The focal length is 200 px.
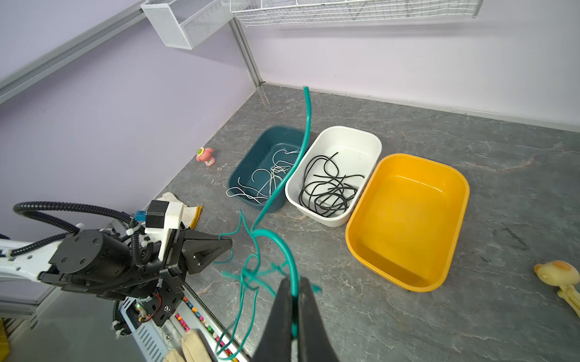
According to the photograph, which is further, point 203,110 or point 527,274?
point 203,110

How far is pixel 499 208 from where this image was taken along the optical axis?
0.40 m

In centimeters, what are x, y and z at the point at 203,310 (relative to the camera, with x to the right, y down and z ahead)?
(-19.7, 28.1, 44.5)

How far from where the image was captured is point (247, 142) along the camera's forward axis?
2.378ft

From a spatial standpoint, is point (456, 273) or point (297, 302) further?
point (456, 273)

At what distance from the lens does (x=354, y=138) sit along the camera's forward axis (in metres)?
0.54

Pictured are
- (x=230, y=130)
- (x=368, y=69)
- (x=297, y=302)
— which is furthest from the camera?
(x=230, y=130)

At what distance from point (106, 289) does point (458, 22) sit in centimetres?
85.8

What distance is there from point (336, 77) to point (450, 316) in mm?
677

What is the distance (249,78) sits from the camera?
0.94 metres

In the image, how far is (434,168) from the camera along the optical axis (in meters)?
0.42

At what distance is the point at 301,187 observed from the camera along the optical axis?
0.54m

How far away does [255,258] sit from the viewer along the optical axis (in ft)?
1.56

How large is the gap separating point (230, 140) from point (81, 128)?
398 millimetres

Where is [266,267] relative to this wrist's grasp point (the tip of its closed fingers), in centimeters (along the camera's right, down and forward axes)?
(-5.9, 14.7, 36.2)

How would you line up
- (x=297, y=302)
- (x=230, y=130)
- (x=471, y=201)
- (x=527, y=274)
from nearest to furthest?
(x=297, y=302), (x=527, y=274), (x=471, y=201), (x=230, y=130)

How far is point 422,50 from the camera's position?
1.732 feet

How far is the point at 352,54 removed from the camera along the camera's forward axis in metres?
0.64

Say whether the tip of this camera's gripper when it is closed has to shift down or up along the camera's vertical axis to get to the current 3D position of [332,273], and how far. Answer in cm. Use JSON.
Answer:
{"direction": "down", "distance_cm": 13.9}

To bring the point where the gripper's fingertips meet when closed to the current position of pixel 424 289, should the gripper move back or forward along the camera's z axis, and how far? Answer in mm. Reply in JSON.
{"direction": "forward", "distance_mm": 212}

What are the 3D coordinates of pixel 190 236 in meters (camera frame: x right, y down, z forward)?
(-0.183, 0.104, 0.362)

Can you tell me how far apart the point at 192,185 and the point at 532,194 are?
33.40 inches

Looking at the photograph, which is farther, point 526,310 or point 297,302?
point 526,310

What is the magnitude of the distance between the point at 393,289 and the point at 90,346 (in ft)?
2.21

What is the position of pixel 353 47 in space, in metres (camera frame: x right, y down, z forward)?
(0.185, -0.362, 0.620)

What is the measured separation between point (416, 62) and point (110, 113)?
34.22 inches

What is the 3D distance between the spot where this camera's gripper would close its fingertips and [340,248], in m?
0.37
